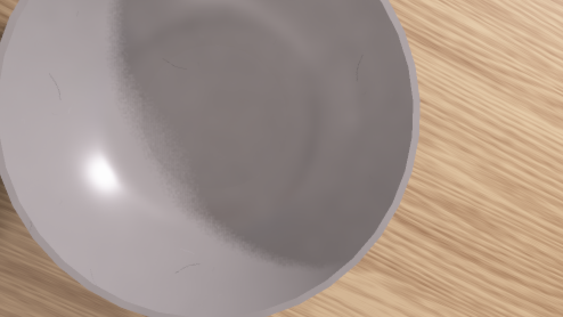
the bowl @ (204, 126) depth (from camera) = 25.4 cm.
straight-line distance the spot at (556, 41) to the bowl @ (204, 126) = 18.8 cm.
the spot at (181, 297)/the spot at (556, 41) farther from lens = The spot at (556, 41).
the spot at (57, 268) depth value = 25.5 cm.
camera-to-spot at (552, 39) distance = 27.5 cm.
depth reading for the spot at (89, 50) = 23.2 cm.
